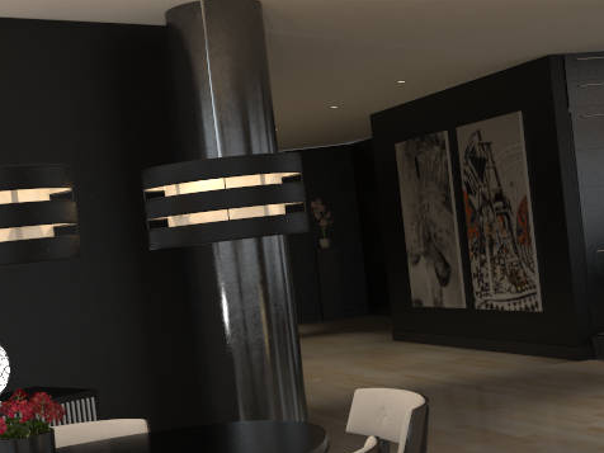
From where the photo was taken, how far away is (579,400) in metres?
8.06

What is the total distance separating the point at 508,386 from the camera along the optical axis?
9056 mm

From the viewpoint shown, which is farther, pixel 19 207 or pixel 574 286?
pixel 574 286

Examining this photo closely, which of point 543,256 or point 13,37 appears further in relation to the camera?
point 543,256

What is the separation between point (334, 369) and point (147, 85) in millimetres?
5426

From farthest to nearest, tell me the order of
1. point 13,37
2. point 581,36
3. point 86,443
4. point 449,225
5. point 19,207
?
point 449,225
point 581,36
point 13,37
point 86,443
point 19,207

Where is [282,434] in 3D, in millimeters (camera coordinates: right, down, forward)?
(-64, 679, 3627)

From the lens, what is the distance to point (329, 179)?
58.4ft

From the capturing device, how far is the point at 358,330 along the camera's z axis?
15359 mm

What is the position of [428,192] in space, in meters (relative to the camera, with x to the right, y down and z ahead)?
(1.37, -0.37, 12.30)

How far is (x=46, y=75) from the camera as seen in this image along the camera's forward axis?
20.0 feet

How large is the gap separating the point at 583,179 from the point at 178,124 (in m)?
4.96

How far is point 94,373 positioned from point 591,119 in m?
5.79

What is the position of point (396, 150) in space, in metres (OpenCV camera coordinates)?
(1.07, -0.86, 12.90)

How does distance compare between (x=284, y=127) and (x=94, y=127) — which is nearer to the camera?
(x=94, y=127)

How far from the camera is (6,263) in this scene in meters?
2.88

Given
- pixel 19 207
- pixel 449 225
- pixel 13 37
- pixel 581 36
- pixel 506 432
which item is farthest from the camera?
pixel 449 225

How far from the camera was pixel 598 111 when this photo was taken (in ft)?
33.5

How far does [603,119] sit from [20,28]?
5.96 m

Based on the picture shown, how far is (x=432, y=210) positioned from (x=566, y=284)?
2.42 m

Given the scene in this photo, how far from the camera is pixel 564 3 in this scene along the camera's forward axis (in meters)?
7.61

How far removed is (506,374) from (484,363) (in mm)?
896

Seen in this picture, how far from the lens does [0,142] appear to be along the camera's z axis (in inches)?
231
